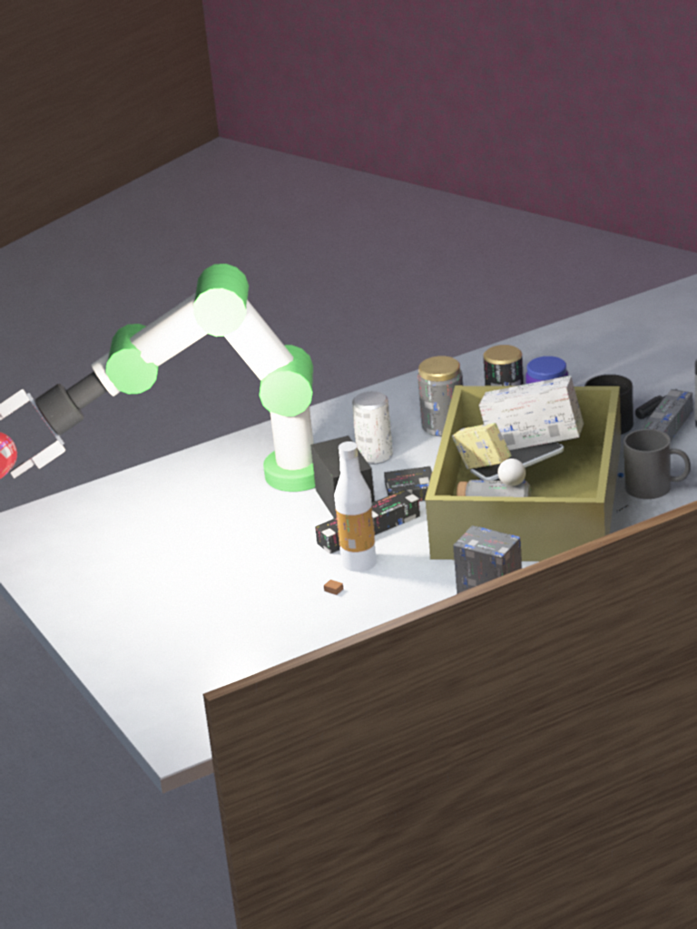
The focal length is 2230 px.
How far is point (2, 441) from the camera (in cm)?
401.4
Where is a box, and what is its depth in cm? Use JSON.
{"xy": [534, 413], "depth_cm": 395.1}
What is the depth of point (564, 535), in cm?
374.5
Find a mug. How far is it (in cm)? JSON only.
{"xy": [650, 464], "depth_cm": 388.5}
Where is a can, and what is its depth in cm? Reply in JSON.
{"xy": [372, 426], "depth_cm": 406.5}
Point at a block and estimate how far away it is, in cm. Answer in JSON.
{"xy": [333, 587], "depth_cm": 374.2}
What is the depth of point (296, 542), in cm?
389.8
